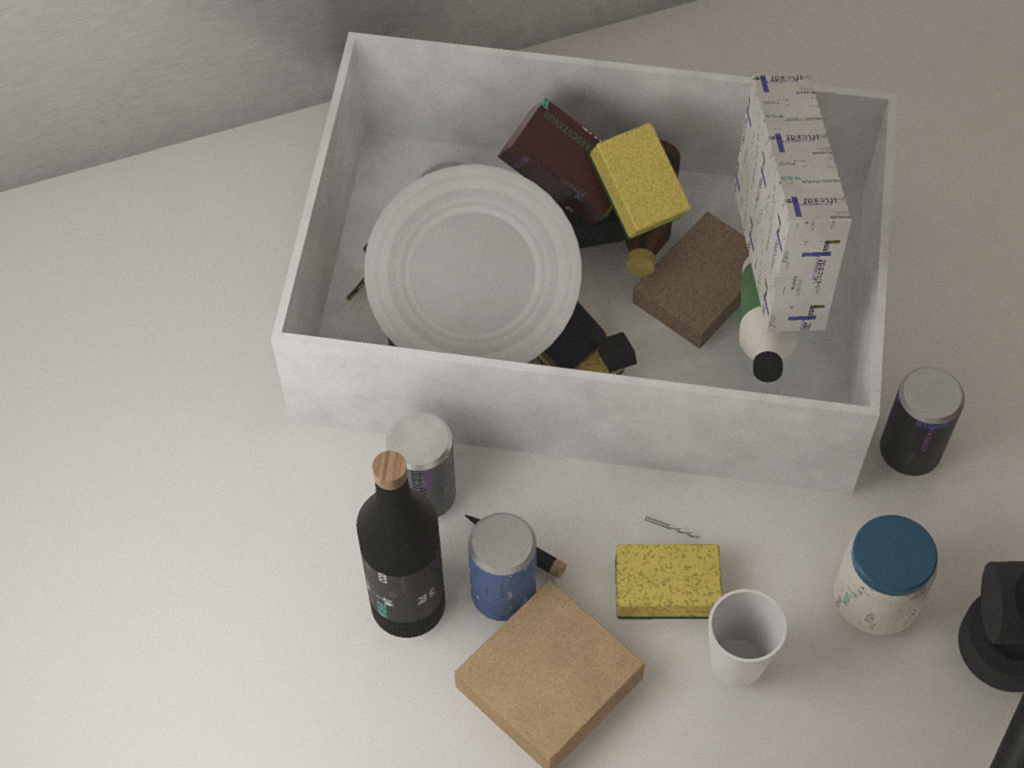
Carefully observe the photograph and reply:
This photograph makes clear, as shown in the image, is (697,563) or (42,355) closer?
(697,563)

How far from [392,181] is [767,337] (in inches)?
19.97

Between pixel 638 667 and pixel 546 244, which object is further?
pixel 546 244

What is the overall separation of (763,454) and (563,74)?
478mm

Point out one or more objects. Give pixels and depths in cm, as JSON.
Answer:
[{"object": "bottle", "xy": [401, 552], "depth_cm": 165.5}]

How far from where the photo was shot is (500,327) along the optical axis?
1.901 metres

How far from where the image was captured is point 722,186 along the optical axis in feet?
6.877

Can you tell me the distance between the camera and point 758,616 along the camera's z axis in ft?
5.806

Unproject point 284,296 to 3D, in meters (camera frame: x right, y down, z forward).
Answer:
(-0.229, -0.088, 1.825)

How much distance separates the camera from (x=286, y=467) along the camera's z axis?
191.9cm

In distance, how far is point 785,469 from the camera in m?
1.873

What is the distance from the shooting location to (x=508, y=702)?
5.714 ft

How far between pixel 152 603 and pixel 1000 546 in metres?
0.870

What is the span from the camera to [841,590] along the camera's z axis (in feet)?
5.913

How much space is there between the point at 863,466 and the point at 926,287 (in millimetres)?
243

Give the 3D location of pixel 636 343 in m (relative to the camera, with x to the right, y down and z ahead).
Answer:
(0.136, -0.044, 1.990)

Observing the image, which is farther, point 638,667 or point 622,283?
point 622,283

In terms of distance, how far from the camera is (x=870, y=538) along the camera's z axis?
1.756 m
